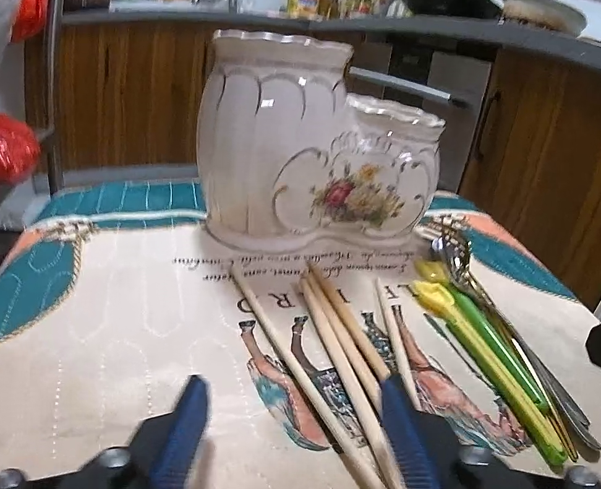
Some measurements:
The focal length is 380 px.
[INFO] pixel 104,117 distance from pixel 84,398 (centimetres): 158
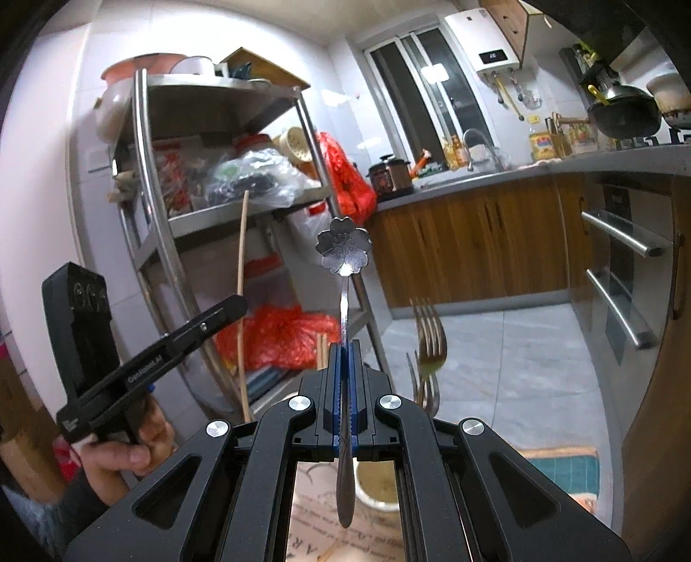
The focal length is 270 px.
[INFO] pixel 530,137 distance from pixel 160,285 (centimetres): 200
